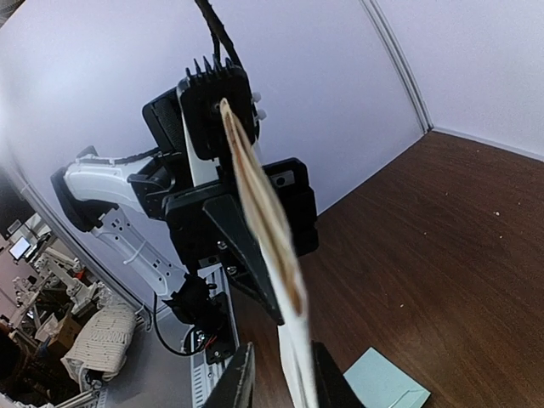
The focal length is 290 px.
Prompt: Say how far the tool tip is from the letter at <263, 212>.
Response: 73 mm away.

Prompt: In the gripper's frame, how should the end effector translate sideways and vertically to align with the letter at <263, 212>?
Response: It's 8 mm left and 24 mm up in the gripper's frame.

